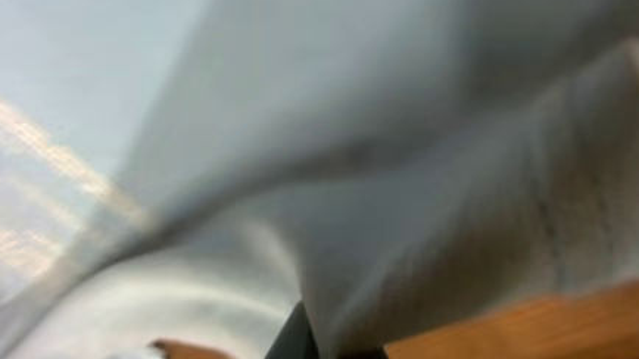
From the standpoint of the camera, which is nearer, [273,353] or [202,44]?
[273,353]

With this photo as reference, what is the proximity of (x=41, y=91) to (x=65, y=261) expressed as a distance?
0.622 ft

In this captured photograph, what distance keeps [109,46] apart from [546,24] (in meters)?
0.157

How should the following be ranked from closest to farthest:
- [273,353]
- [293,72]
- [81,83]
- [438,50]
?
[273,353], [438,50], [293,72], [81,83]

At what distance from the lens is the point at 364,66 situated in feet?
0.496

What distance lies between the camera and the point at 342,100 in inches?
6.52

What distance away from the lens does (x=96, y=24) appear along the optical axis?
180 mm

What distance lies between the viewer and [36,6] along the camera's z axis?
7.22 inches

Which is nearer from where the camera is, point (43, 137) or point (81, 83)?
point (81, 83)

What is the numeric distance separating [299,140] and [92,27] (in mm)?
92

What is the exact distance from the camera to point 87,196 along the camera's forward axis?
0.929 feet

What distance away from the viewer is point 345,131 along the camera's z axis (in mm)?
177

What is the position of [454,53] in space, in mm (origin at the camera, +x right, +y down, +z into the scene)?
(40, -37, 138)

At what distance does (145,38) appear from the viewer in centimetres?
17.7

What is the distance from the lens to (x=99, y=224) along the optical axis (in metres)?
0.306

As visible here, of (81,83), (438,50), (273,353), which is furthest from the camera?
(81,83)

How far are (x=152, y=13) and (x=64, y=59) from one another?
0.200ft

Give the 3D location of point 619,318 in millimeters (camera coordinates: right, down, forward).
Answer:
(127, 59, 203)

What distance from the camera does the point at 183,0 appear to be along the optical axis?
0.158 meters

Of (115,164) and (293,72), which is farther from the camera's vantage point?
(115,164)

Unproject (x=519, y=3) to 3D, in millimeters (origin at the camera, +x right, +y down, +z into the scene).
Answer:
(53, -47, 123)

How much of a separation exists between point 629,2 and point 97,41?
18.0cm

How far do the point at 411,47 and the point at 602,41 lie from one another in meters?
0.051
